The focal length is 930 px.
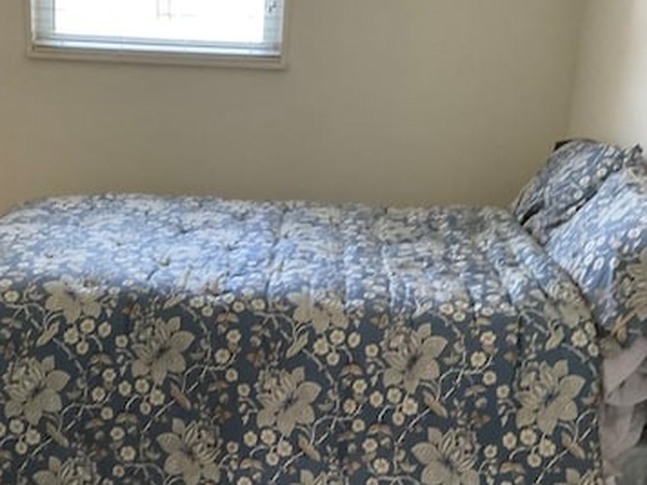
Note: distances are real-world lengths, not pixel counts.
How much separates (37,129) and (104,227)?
3.55ft

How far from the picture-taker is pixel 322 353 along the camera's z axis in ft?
6.56

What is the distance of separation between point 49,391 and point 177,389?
281 millimetres

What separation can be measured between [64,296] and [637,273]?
48.1 inches

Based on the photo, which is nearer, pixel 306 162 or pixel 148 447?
pixel 148 447

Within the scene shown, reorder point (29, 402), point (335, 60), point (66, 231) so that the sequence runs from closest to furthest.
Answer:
point (29, 402) → point (66, 231) → point (335, 60)

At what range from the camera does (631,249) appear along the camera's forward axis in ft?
6.64

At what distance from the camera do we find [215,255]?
2348 millimetres

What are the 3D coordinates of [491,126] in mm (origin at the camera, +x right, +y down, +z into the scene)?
(613, -427, 3514)

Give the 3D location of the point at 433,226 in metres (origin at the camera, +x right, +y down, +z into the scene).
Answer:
(0.33, -0.05, 2.87)

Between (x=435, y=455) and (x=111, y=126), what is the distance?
203 cm

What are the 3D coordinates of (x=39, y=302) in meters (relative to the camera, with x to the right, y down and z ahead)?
(-0.63, 0.13, 2.00)

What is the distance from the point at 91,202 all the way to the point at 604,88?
169 cm

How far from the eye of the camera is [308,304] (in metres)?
2.04

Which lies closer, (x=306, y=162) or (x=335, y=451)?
(x=335, y=451)

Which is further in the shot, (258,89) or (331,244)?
(258,89)

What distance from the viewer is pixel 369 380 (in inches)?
78.4

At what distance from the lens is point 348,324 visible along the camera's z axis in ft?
6.61

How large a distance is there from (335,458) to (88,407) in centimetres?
55

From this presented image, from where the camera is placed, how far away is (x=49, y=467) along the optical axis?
78.5 inches

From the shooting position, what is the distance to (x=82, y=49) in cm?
341

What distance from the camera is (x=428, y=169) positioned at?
11.6 ft

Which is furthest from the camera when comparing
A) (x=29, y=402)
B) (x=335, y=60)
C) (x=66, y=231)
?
(x=335, y=60)
